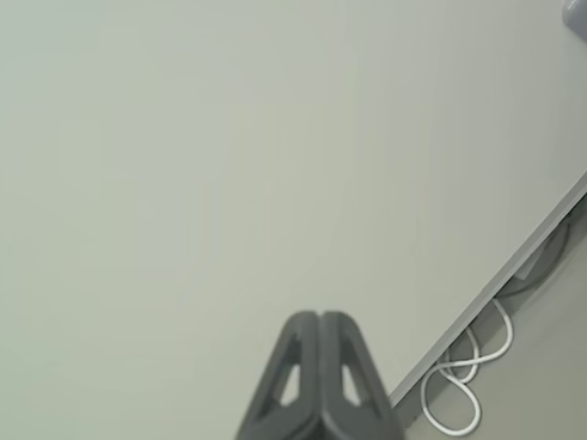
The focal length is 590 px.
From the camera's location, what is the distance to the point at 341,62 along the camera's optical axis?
662 mm

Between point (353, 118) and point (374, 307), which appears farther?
point (374, 307)

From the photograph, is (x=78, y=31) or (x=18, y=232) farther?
(x=18, y=232)

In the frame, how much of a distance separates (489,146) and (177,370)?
1.652 feet

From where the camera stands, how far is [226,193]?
709mm

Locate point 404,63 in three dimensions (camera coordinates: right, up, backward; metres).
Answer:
(0.122, 0.170, -0.665)

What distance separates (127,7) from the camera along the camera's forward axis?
2.067 ft

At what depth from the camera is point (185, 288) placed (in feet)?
2.474

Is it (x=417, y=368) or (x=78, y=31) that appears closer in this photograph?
(x=78, y=31)

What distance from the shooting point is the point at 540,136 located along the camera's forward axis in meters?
0.704

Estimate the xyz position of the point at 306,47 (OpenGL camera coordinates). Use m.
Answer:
(0.014, 0.182, -0.653)

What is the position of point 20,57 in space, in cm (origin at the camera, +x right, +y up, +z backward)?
(-28.1, 16.5, -64.2)

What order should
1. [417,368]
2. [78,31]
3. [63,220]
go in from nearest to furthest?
[78,31]
[63,220]
[417,368]

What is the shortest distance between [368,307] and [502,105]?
300 mm

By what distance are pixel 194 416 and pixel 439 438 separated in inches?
14.23

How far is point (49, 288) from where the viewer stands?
0.744 metres

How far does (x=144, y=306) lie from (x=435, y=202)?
0.395 meters

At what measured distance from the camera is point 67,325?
76.6 centimetres

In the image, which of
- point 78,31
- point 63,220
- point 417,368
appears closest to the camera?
point 78,31

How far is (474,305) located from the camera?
0.787 m

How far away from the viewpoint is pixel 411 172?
2.338 feet

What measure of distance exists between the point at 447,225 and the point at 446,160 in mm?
85

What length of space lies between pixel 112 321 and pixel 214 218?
19.9 cm
